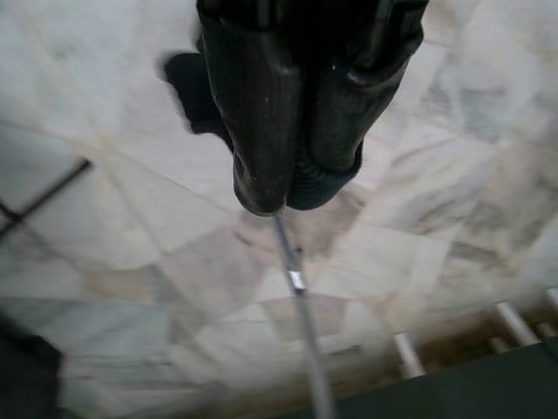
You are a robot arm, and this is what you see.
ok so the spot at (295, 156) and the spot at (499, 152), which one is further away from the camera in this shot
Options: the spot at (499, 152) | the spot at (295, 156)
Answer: the spot at (499, 152)
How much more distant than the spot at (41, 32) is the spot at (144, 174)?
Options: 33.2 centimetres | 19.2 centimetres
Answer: 19.2 centimetres
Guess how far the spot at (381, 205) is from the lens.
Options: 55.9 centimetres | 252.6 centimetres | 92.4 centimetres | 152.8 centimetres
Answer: 92.4 centimetres
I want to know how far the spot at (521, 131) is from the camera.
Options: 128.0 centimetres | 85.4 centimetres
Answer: 85.4 centimetres
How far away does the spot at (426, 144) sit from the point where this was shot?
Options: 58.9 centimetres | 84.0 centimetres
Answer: 84.0 centimetres
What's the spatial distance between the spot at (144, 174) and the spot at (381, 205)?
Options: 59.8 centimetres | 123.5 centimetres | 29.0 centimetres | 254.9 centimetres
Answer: 59.8 centimetres
